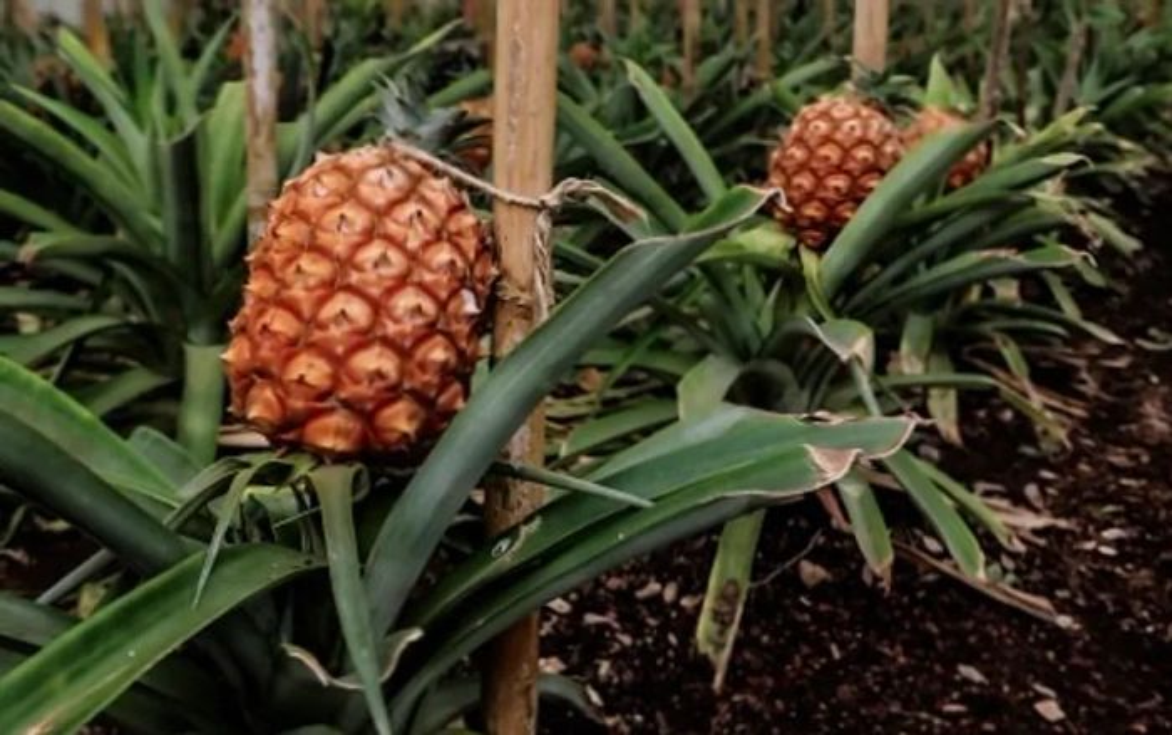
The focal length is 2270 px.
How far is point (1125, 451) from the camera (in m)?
2.360
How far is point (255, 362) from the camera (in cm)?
123.7
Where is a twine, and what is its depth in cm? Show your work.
Location: (538, 205)
Endpoints: (384, 141), (632, 218)
Apparent span = √((632 − 384)² + (218 − 141)²) = 260 px
Physical span ≈ 14.5 cm
Depth = focal length × physical span ÷ apparent span = 2270 × 14.5 ÷ 260 = 126.6 cm
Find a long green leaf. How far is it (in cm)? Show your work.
Location: (668, 472)
Endpoints: (414, 606), (899, 419)
Apparent span = √((899 − 414)² + (606 − 419)²) = 520 px
Physical span ≈ 28.3 cm
Depth = focal length × physical span ÷ apparent span = 2270 × 28.3 ÷ 520 = 123.5 cm
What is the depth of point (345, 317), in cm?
121.4
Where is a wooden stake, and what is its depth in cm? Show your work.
Location: (1070, 67)
Endpoints: (1058, 116), (1084, 19)
Apparent span = √((1084 − 1058)² + (116 − 19)²) = 100 px
Physical span ≈ 13.8 cm
Depth = focal length × physical span ÷ apparent span = 2270 × 13.8 ÷ 100 = 313.3 cm
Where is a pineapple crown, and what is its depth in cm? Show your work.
Location: (424, 121)
Endpoints: (380, 97), (471, 144)
Apparent span = √((471 − 380)² + (144 − 97)²) = 102 px
Physical span ≈ 5.8 cm
Depth = focal length × physical span ÷ apparent span = 2270 × 5.8 ÷ 102 = 129.1 cm
